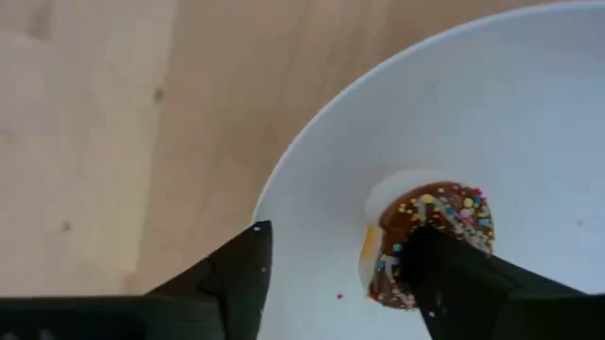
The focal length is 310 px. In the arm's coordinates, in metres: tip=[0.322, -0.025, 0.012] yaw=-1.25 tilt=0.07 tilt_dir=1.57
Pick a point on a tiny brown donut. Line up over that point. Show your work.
Tiny brown donut: at (399, 220)
Where the gripper would land: (333, 222)
Offset right in the picture ≈ 0.021 m
Offset up in the picture ≈ 0.008 m
Picture right, in the arm's axes = (cos(yaw), sin(yaw)) = (cos(-1.25), sin(-1.25)) = (0.315, -0.949)
Picture up, in the arm's axes = (-sin(yaw), cos(yaw)) = (0.949, 0.315)
Move = offset right · picture right + offset up · picture up = 0.021 · (0.315, -0.949) + 0.008 · (0.949, 0.315) = (0.014, -0.017) m
Target = tip + move = (0.322, -0.025) + (0.014, -0.017) = (0.336, -0.042) m
Length of the move = √(0.014² + (-0.017)²) = 0.022 m
Lined up before moving (within 0.02 m)? 0.022 ≥ 0.02, so no
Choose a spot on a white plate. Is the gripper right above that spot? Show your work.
White plate: at (530, 113)
Where the gripper would land: (333, 222)
Offset right in the picture ≈ 0.061 m
Offset up in the picture ≈ 0.040 m
Picture right, in the arm's axes = (cos(yaw), sin(yaw)) = (cos(-1.25), sin(-1.25)) = (0.315, -0.949)
Picture up, in the arm's axes = (-sin(yaw), cos(yaw)) = (0.949, 0.315)
Move = offset right · picture right + offset up · picture up = 0.061 · (0.315, -0.949) + 0.040 · (0.949, 0.315) = (0.057, -0.045) m
Target = tip + move = (0.322, -0.025) + (0.057, -0.045) = (0.379, -0.070) m
Length of the move = √(0.057² + (-0.045)²) = 0.073 m
Lined up (within 0.02 m)? 0.073 ≥ 0.02, so no
